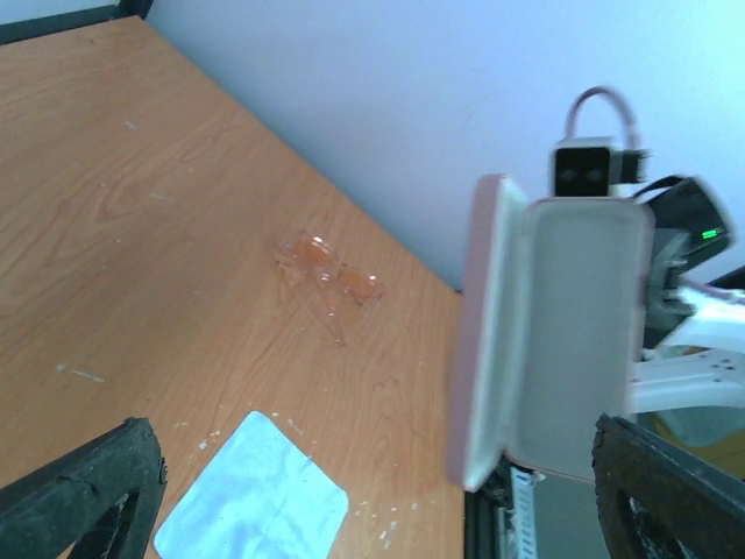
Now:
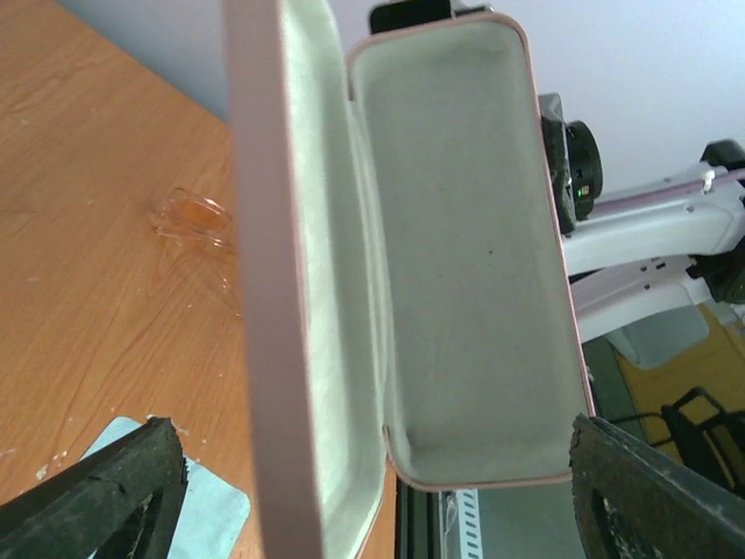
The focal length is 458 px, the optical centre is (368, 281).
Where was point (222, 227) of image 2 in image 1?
[330, 264]
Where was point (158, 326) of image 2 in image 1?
[281, 342]
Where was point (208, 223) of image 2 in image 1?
[318, 260]
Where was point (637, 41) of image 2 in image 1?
[694, 135]
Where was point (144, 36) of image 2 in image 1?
[269, 105]
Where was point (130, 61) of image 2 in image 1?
[259, 125]
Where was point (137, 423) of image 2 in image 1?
[267, 418]
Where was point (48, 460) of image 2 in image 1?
[207, 436]
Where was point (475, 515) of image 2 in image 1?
[531, 552]
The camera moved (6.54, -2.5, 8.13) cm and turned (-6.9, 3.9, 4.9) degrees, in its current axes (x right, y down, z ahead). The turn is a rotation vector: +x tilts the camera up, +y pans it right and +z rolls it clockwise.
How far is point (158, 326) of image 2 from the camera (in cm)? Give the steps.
Match in image 1: (281, 342)
Lens distortion: small
Without the rotation = (281, 342) rotated by (6.9, -3.9, -4.9) degrees = (252, 296)
Disparity in x = 252 - 158 = 94 px
Pixels from centre = 252 - 368 = -116 px
Depth = (focal length * move right - pixels from centre * move ahead) / disparity = (458 * 6.54 - (-116) * 8.13) / 94 = (2995.32 - (-943.08)) / 94 = 3938.4 / 94 = 41.9 cm
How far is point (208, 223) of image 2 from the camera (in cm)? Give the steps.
Match in image 1: (318, 260)
Lens distortion: small
Without the rotation = (318, 260) rotated by (6.9, -3.9, -4.9) degrees = (281, 210)
Disparity in x = 281 - 208 = 73 px
Pixels from centre = 281 - 368 = -87 px
Depth = (focal length * move right - pixels from centre * move ahead) / disparity = (458 * 6.54 - (-87) * 8.13) / 73 = (2995.32 - (-707.31)) / 73 = 3702.63 / 73 = 50.7 cm
